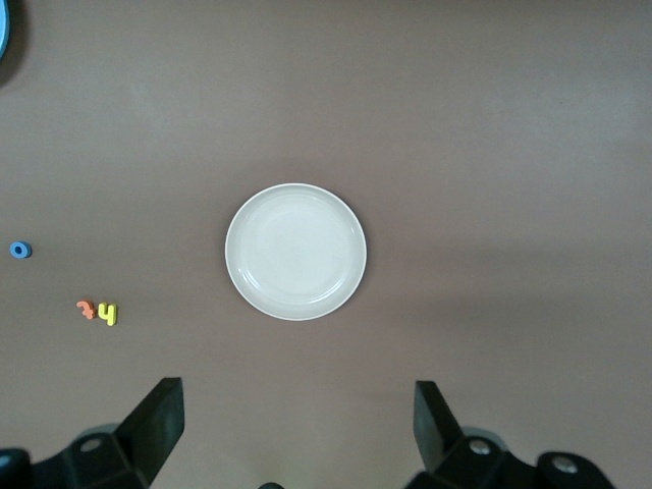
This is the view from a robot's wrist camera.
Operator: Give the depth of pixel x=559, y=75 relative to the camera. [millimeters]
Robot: I'd estimate 525 mm.
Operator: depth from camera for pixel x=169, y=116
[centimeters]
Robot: That's 54.1 cm.
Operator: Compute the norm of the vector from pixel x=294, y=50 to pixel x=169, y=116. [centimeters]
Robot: 19.4 cm or so.
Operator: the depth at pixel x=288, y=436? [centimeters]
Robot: It's about 64.8 cm away.
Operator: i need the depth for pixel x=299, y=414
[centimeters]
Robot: 63.8 cm or so.
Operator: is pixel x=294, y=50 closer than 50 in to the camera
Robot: yes
